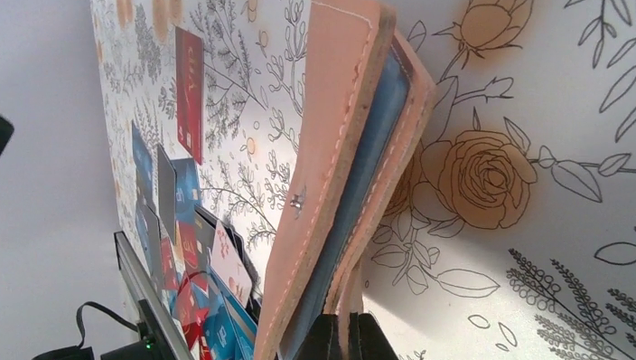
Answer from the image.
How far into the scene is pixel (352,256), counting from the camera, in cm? ~8.4 centimetres.
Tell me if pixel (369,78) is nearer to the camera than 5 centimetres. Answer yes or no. No.
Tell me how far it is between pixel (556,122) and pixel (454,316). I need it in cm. ~6.2 centimetres.
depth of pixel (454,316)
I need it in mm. ~111 millimetres.
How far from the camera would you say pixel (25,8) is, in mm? ~563 millimetres.
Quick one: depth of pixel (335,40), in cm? ~8.3 centimetres.
